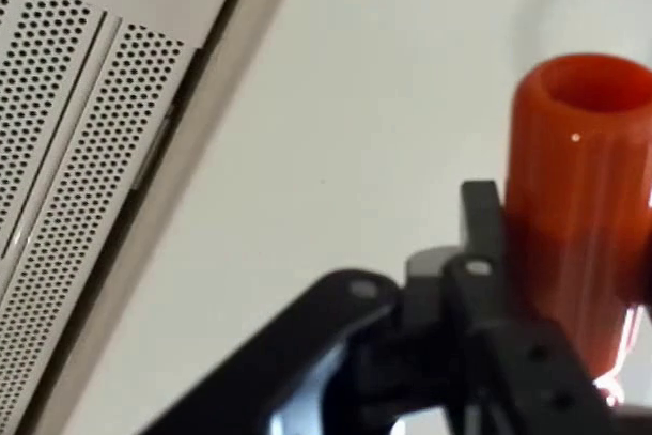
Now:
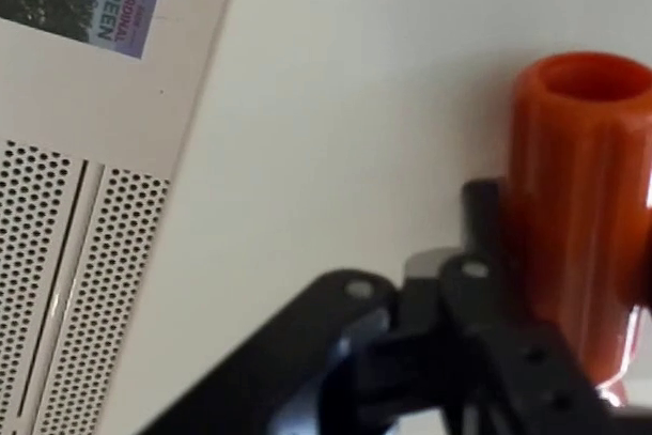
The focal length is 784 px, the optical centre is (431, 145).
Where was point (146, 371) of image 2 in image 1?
[241, 139]
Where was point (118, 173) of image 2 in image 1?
[133, 29]
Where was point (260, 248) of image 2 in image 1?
[354, 42]
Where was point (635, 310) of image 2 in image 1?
moved
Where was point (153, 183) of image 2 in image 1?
[165, 42]
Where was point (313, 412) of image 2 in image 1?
on the gripper
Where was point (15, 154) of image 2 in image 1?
out of view
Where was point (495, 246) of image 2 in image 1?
on the gripper
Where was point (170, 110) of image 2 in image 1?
out of view
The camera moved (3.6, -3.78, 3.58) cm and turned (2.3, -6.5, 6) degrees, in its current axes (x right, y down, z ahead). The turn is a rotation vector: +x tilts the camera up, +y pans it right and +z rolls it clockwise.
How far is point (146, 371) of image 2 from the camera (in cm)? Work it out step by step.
In image 1: (241, 139)
Lens distortion: small
Without the rotation = (241, 139) rotated by (-2.3, 6.5, -6) degrees = (335, 185)
Shift in x = 335 - 146 = 189 px
Pixels from centre = 335 - 431 = -96 px
Depth = (focal length · move right - pixels from centre · move ahead) / shift = (784 · 3.6 - (-96) · 3.58) / 189 = (2822.4 - (-343.68)) / 189 = 3166.08 / 189 = 16.8 cm
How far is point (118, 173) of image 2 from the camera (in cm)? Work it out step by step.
In image 1: (133, 29)
Lens distortion: small
Without the rotation = (133, 29) rotated by (-2.3, 6.5, -6) degrees = (224, 90)
Shift in x = 224 - 118 = 106 px
Pixels from centre = 224 - 431 = -207 px
Depth = (focal length · move right - pixels from centre · move ahead) / shift = (784 · 3.6 - (-207) · 3.58) / 106 = (2822.4 - (-741.06)) / 106 = 3563.46 / 106 = 33.6 cm
